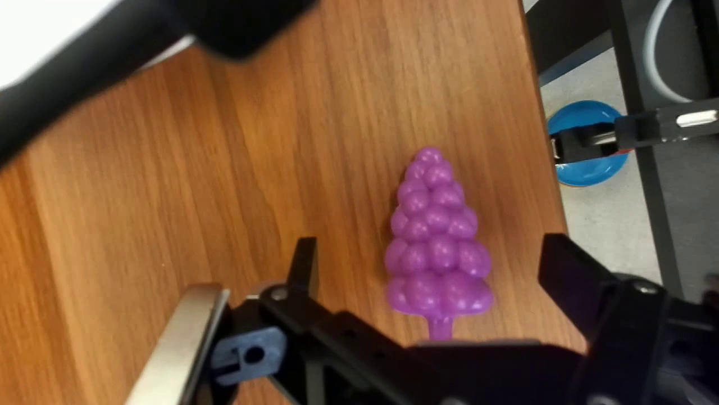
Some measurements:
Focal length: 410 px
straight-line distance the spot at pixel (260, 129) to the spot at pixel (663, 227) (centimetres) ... 25
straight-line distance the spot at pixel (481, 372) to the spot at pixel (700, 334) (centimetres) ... 7
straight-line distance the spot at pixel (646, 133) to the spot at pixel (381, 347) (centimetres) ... 21
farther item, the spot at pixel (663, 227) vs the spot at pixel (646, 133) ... spot at pixel (663, 227)
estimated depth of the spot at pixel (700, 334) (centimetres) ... 11
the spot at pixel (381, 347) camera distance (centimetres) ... 9
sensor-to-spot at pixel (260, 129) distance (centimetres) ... 21
